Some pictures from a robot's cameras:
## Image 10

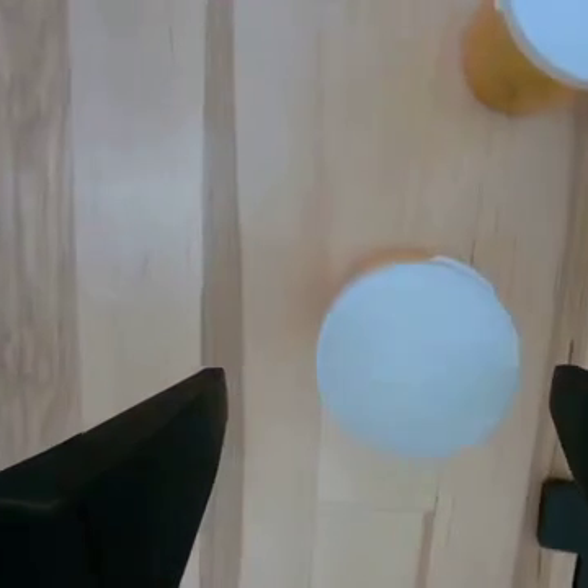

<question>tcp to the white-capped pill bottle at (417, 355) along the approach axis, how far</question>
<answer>approximately 5 mm</answer>
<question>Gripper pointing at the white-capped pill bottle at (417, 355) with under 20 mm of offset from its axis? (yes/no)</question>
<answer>yes</answer>
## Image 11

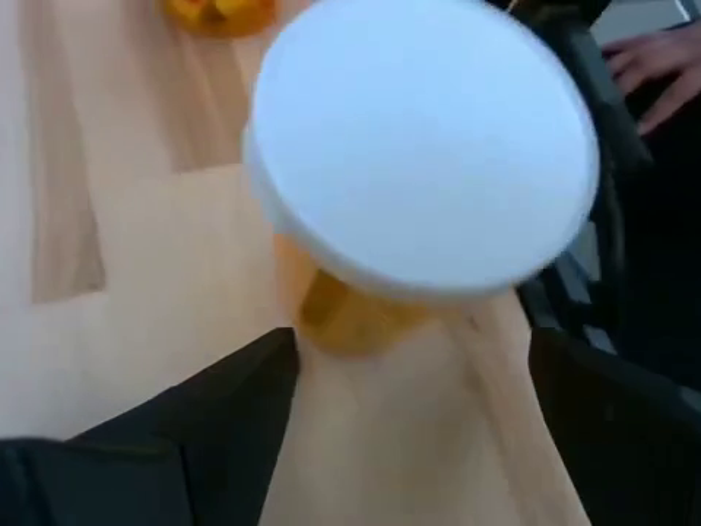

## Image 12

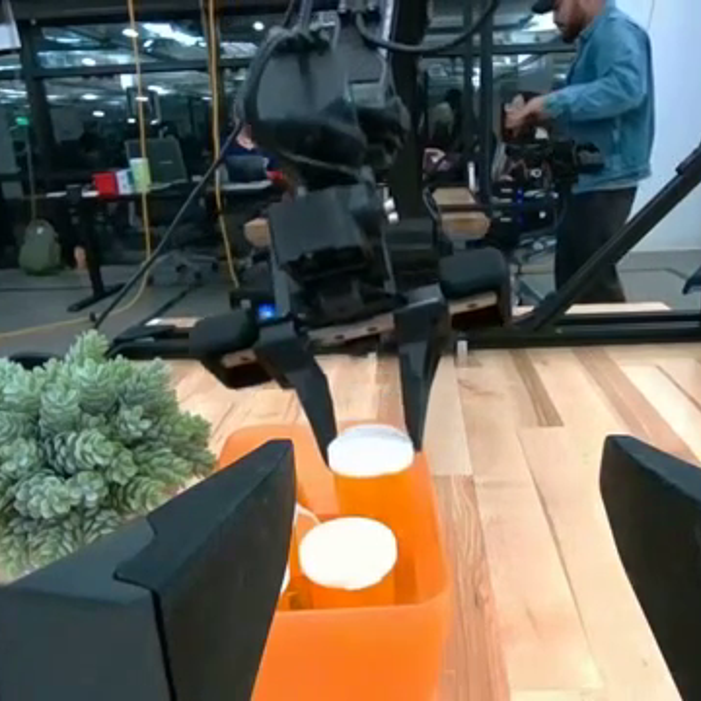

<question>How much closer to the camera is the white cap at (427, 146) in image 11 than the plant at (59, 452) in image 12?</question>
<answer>245 mm</answer>
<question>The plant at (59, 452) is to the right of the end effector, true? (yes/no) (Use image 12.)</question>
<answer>no</answer>
